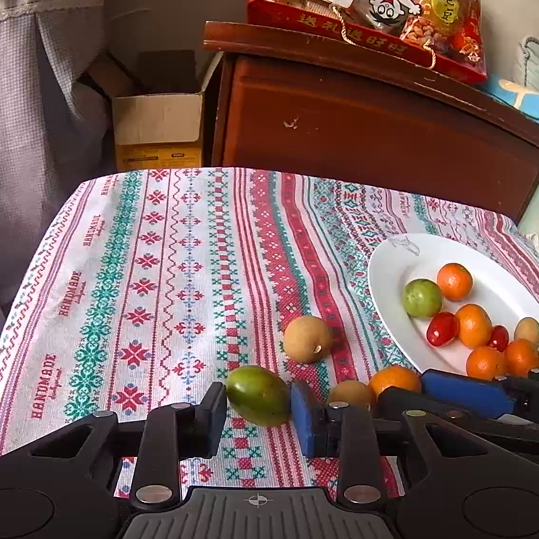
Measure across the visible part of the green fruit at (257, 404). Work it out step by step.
Actual span ≈ 2.7 cm
Edge pixels: (254, 366), (260, 426)
Apparent span = sqrt((260 - 254)^2 + (426 - 366)^2) = 60 px
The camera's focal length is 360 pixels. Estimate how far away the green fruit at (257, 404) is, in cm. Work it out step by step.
Distance from the camera = focal length * actual span / apparent span = 360 * 2.7 / 60 = 16.2 cm
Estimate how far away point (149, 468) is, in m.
0.068
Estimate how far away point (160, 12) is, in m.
0.512
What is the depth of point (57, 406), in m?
0.160
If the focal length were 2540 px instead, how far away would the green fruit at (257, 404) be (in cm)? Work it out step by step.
Distance from the camera = focal length * actual span / apparent span = 2540 * 2.7 / 60 = 114.3 cm
